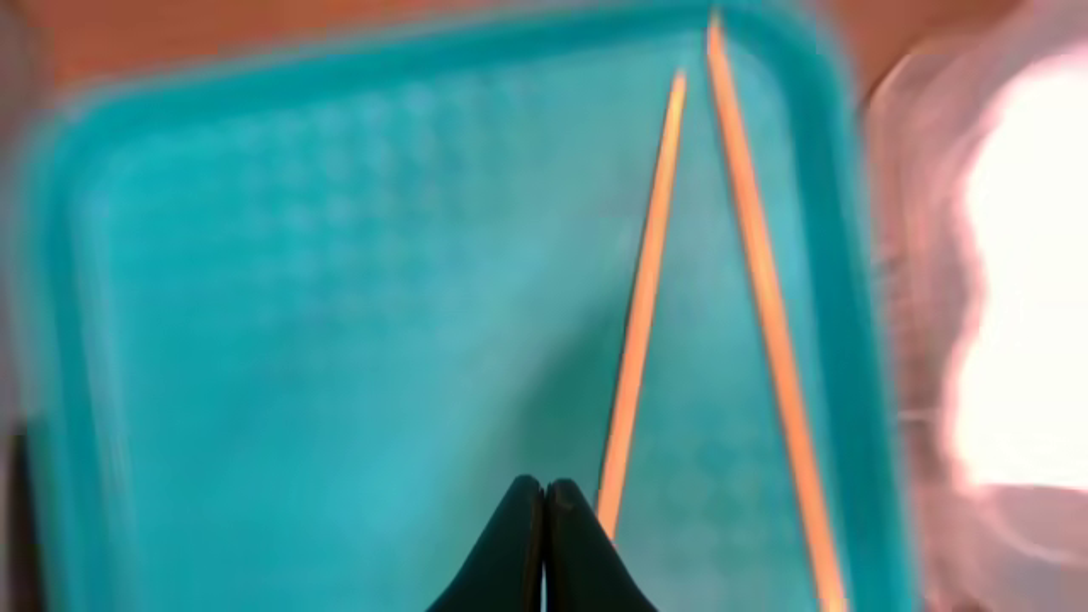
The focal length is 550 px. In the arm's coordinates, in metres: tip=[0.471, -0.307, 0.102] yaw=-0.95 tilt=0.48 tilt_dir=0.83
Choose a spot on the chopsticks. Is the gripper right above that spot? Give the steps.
Chopsticks: at (638, 306)
Going straight down, the gripper lands at: (573, 409)
Gap right in the image ≈ 0.023 m
Gap up in the image ≈ 0.037 m
Image right, in the arm's axes = (cos(yaw), sin(yaw)) = (cos(-0.95), sin(-0.95)) = (0.582, -0.813)
Image up, in the arm's axes = (-sin(yaw), cos(yaw)) = (0.813, 0.582)
Move = gap right × image right + gap up × image up = 0.023 × (0.582, -0.813) + 0.037 × (0.813, 0.582) = (0.043, 0.003) m
Target = tip + move = (0.471, -0.307) + (0.043, 0.003) = (0.514, -0.304) m
Length of the move = √(0.043² + 0.003²) = 0.043 m
Lined up (within 0.02 m)? 0.043 ≥ 0.02, so no
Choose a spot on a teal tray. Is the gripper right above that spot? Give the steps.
Teal tray: at (306, 340)
Going straight down, the gripper lands at: (573, 409)
Gap right in the image ≈ -0.101 m
Gap up in the image ≈ 0.023 m
Image right, in the arm's axes = (cos(yaw), sin(yaw)) = (cos(-0.95), sin(-0.95)) = (0.582, -0.813)
Image up, in the arm's axes = (-sin(yaw), cos(yaw)) = (0.813, 0.582)
Move = gap right × image right + gap up × image up = -0.101 × (0.582, -0.813) + 0.023 × (0.813, 0.582) = (-0.040, 0.095) m
Target = tip + move = (0.471, -0.307) + (-0.040, 0.095) = (0.431, -0.212) m
Length of the move = √((-0.040)² + 0.095²) = 0.103 m
Lined up (within 0.02 m)? 0.103 ≥ 0.02, so no
